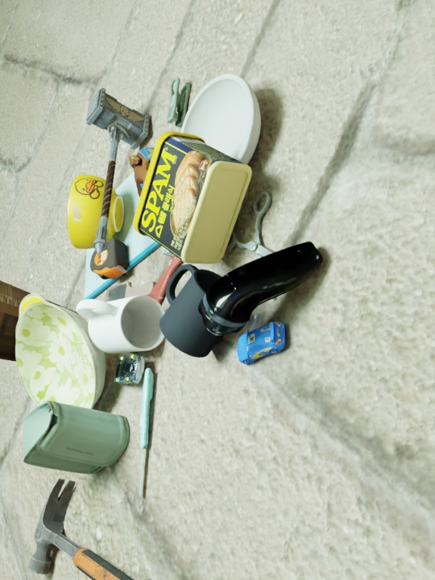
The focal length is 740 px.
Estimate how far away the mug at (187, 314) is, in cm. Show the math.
Opposite edges: (190, 265), (190, 355)
Real size across the line of sight ≈ 10.8 cm
Size in pixels = 355 − 265 = 90 px
Depth = focal length × real size / size in pixels = 740 × 10.8 / 90 = 88.8 cm
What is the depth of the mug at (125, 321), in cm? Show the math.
Opposite edges: (76, 311), (160, 304)
Real size across the line of sight ≈ 11.5 cm
Size in pixels = √((160 − 76)² + (311 − 304)²) = 84 px
Depth = focal length × real size / size in pixels = 740 × 11.5 / 84 = 101.3 cm
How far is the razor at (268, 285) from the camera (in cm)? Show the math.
Opposite edges: (205, 325), (313, 244)
Real size across the line of sight ≈ 14.3 cm
Size in pixels = √((313 − 205)² + (325 − 244)²) = 135 px
Depth = focal length × real size / size in pixels = 740 × 14.3 / 135 = 78.4 cm
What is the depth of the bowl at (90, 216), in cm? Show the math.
Opposite edges: (91, 175), (91, 248)
Real size across the line of sight ≈ 11.5 cm
Size in pixels = 248 − 175 = 73 px
Depth = focal length × real size / size in pixels = 740 × 11.5 / 73 = 116.6 cm
